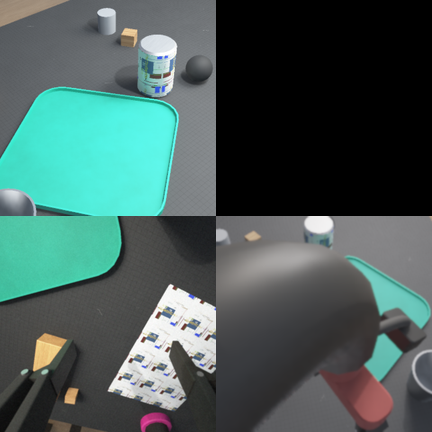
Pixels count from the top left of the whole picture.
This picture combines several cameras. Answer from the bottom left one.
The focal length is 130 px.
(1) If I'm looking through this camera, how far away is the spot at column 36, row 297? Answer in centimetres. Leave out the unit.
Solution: 25
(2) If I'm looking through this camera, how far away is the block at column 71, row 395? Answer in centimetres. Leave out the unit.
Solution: 33
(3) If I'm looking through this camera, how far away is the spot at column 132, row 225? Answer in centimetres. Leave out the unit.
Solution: 19
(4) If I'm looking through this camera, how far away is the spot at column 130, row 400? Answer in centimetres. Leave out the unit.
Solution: 35
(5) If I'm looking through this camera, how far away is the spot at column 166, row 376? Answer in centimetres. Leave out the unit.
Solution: 30
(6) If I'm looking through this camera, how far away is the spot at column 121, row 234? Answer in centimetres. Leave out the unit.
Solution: 20
